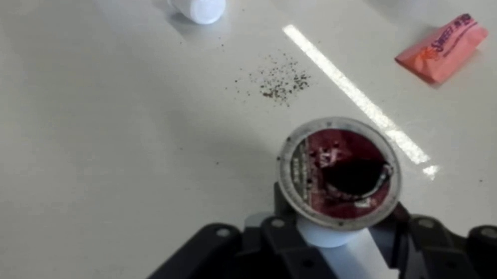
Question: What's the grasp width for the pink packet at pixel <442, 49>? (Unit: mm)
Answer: 29mm.

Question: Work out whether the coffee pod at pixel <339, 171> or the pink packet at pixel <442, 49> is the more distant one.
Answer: The pink packet.

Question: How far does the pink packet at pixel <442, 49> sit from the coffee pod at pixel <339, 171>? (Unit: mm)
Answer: 132mm.

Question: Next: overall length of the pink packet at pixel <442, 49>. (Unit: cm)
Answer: 5.1cm.

